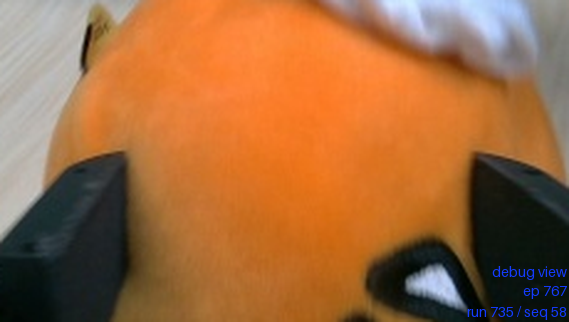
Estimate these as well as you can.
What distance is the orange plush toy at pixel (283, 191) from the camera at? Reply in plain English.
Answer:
Maybe 95 millimetres.
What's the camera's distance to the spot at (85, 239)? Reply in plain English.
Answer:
Roughly 69 millimetres.
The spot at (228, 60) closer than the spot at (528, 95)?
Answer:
Yes.
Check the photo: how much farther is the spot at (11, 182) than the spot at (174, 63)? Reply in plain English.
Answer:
By about 92 millimetres.
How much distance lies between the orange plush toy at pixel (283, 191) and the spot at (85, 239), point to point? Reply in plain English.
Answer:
It's about 37 millimetres.
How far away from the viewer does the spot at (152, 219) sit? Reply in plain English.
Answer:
I'd say 84 millimetres.
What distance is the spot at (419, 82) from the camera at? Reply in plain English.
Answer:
Depth: 104 millimetres.
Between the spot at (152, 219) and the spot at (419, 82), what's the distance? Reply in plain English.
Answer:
Close to 56 millimetres.
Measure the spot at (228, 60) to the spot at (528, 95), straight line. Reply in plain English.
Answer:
I get 70 millimetres.
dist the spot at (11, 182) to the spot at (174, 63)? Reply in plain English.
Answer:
~126 millimetres
